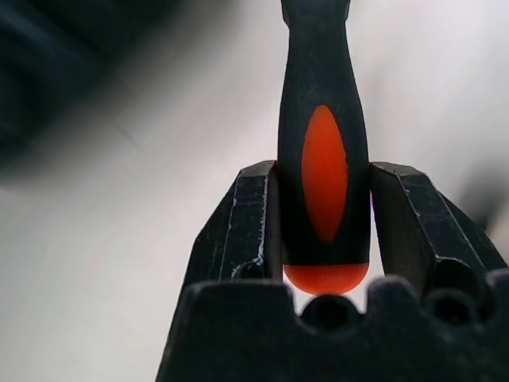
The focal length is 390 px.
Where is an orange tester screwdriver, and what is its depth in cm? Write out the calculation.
Position in the image: (322, 143)
Edges: (280, 112), (361, 109)
Size in pixels = √((361 - 280)² + (112 - 109)²) = 81 px
Actual size ≈ 2.1 cm
Distance = focal length × actual size / size in pixels = 390 × 2.1 / 81 = 10.1 cm
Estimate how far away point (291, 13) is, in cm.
10.8
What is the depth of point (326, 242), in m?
0.09
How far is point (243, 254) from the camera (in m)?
0.06
